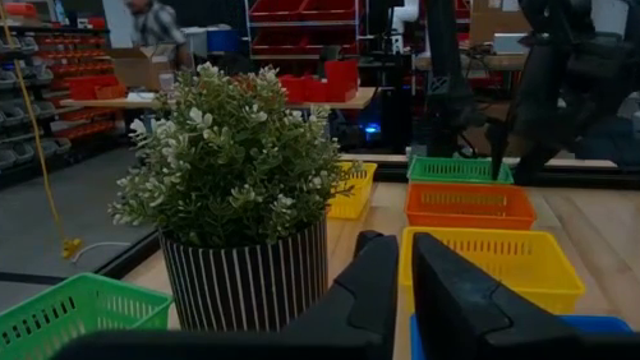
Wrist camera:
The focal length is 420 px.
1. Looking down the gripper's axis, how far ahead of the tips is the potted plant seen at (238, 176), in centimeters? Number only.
16.3
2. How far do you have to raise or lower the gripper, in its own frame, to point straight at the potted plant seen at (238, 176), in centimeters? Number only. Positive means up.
-3.5
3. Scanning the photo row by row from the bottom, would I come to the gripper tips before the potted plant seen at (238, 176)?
yes
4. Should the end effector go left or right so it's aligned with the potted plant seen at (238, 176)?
left
